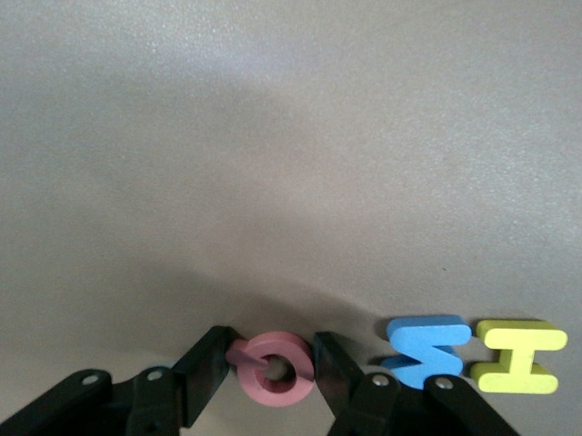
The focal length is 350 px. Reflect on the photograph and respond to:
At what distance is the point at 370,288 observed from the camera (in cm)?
14.3

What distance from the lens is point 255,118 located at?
13.0 centimetres

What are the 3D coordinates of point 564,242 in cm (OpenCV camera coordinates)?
(10.5, 0.8, 13.5)

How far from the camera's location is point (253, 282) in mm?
145

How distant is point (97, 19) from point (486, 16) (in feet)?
0.444

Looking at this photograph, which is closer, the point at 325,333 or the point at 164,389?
the point at 164,389

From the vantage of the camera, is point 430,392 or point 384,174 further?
point 384,174

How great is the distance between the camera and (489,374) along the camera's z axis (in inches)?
5.60

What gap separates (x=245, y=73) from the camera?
0.126m

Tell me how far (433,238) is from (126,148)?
0.123 meters

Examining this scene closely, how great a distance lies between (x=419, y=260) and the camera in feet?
0.458

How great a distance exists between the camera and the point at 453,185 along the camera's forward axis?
5.21 inches

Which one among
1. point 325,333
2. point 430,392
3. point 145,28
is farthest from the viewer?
point 325,333

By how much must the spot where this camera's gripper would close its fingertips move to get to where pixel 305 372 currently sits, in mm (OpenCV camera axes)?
(15, 0, -21)

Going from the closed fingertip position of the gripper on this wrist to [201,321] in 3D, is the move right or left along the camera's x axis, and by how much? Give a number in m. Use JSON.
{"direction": "left", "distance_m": 0.029}

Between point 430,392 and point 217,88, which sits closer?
point 430,392

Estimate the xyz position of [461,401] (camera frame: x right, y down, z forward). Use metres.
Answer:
(0.048, 0.051, 0.099)

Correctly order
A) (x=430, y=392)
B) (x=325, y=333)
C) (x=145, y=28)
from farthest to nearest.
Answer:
1. (x=325, y=333)
2. (x=145, y=28)
3. (x=430, y=392)

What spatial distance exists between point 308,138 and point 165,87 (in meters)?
0.056

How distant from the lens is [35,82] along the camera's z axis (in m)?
0.130

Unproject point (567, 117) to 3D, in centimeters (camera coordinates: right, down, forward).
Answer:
(9.8, -3.7, 12.5)

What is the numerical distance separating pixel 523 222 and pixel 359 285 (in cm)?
6.7

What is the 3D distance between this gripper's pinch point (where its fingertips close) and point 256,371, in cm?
1.8

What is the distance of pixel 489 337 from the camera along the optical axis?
13.8 cm

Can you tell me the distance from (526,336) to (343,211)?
88 mm

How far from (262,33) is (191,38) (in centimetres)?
2.5
